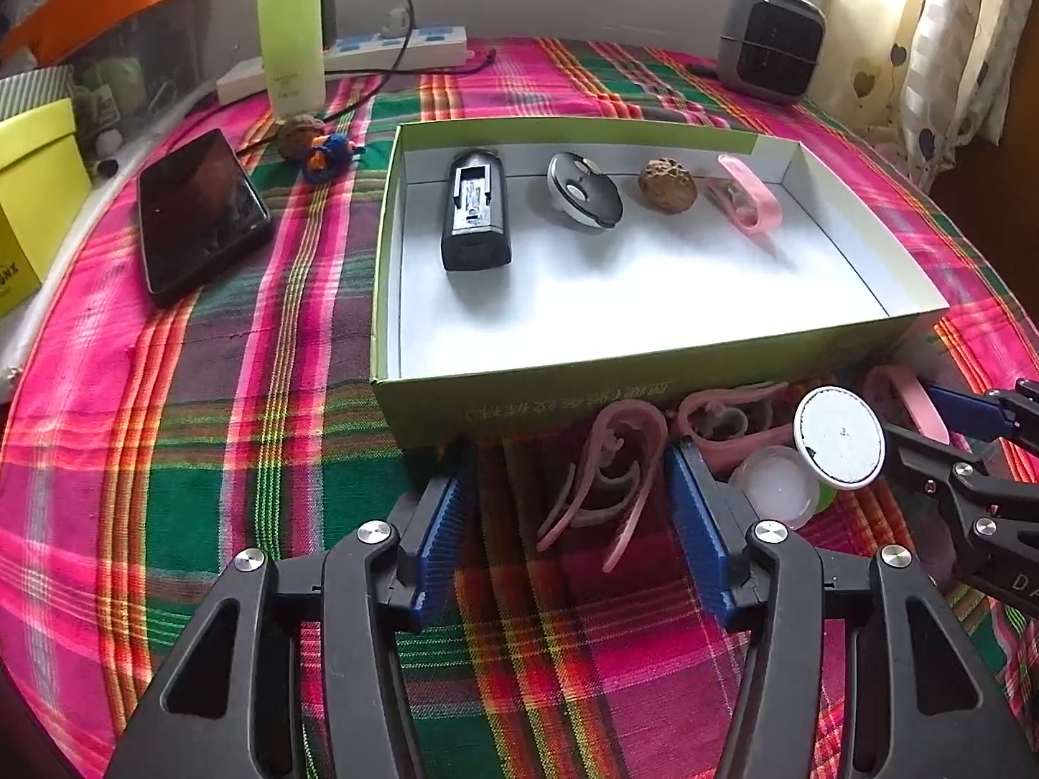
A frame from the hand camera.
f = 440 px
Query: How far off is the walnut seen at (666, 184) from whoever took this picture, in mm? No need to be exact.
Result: I'd say 201 mm.
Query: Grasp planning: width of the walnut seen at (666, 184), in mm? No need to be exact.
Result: Close to 31 mm.
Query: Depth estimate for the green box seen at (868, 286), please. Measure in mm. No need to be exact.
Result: Roughly 206 mm from the viewpoint.
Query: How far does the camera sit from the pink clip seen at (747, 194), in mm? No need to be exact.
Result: Depth: 206 mm.
